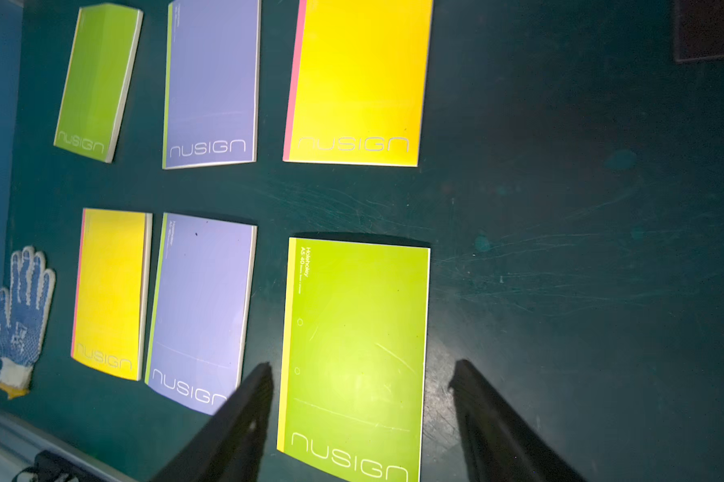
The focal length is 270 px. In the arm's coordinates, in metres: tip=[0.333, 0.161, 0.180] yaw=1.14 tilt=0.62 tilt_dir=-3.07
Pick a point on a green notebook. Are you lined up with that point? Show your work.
Green notebook: at (356, 358)
Where the gripper would land, going straight down: (416, 305)
Gap right in the image: about -0.059 m
Gap up in the image: about -0.053 m
Image right, in the arm's axes = (cos(yaw), sin(yaw)) = (cos(1.14), sin(1.14)) = (0.418, 0.909)
Image up, in the arm's axes = (-sin(yaw), cos(yaw)) = (-0.909, 0.418)
Move = gap right * image right + gap up * image up = -0.059 * (0.418, 0.909) + (-0.053) * (-0.909, 0.418) = (0.024, -0.076) m
New position = tip + move = (0.333, 0.161) + (0.024, -0.076) = (0.357, 0.085) m
Distance to move = sqrt(0.024^2 + (-0.076)^2) = 0.080 m
Lined up (within 0.02 m)? 0.080 >= 0.02, so no
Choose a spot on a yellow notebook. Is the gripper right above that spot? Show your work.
Yellow notebook: at (361, 76)
Where the gripper would land, going straight down: (416, 305)
Gap right in the image: about -0.053 m
Gap up in the image: about 0.213 m
Image right, in the arm's axes = (cos(yaw), sin(yaw)) = (cos(1.14), sin(1.14)) = (0.418, 0.909)
Image up, in the arm's axes = (-sin(yaw), cos(yaw)) = (-0.909, 0.418)
Move = gap right * image right + gap up * image up = -0.053 * (0.418, 0.909) + 0.213 * (-0.909, 0.418) = (-0.216, 0.041) m
New position = tip + move = (0.333, 0.161) + (-0.216, 0.041) = (0.117, 0.202) m
Distance to move = sqrt((-0.216)^2 + 0.041^2) = 0.220 m
Lined up (within 0.02 m)? 0.220 >= 0.02, so no
